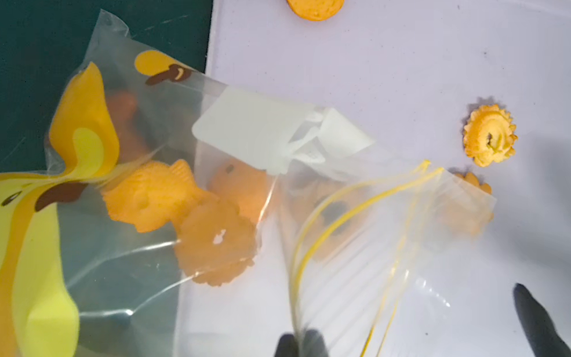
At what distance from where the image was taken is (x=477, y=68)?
25.7cm

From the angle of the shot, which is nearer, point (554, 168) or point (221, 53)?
point (221, 53)

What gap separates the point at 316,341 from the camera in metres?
0.09

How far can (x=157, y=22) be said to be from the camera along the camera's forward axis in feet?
0.70

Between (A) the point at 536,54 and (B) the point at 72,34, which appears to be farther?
(A) the point at 536,54

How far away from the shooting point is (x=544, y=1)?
259 millimetres

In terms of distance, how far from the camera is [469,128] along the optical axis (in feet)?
0.85

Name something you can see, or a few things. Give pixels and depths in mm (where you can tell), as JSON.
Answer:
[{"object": "lilac tray", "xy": [561, 76], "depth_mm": 272}, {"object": "swirl cookie", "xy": [488, 135], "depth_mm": 264}, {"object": "clear bag", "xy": [7, 239]}]

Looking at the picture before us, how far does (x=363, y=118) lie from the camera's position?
0.806 feet

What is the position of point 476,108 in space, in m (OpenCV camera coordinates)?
(0.132, -0.046, 0.262)

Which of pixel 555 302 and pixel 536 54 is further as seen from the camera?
pixel 555 302

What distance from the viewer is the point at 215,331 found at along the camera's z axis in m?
0.24

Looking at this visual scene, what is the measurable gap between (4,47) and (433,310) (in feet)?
0.97

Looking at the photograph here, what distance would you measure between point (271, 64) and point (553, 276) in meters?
0.26

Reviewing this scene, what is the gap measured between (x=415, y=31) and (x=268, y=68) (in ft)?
0.33

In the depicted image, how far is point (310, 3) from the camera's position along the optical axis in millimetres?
222

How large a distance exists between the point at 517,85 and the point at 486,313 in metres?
0.15

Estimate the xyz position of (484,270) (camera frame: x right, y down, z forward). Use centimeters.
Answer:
(14.3, 6.1, 28.1)
